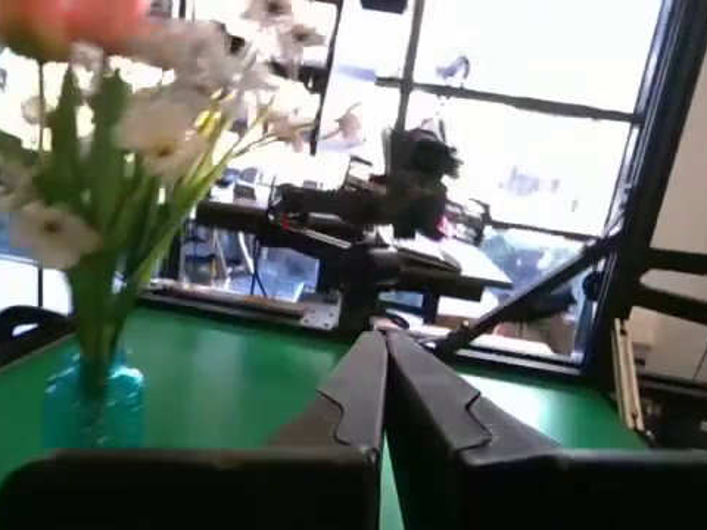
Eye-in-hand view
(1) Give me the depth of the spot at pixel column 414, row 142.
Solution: 60.0 cm from the camera.
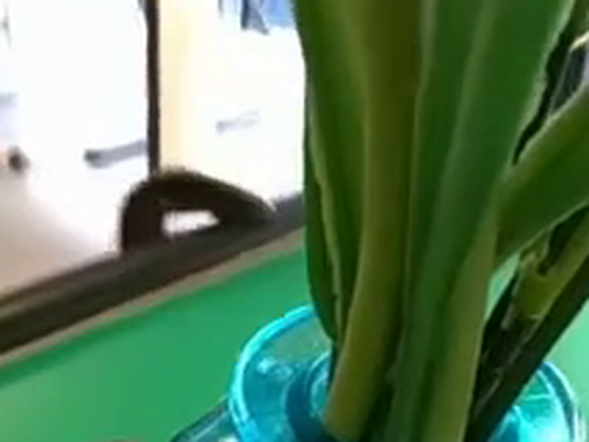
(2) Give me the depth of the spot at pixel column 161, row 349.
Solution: 39.8 cm from the camera.
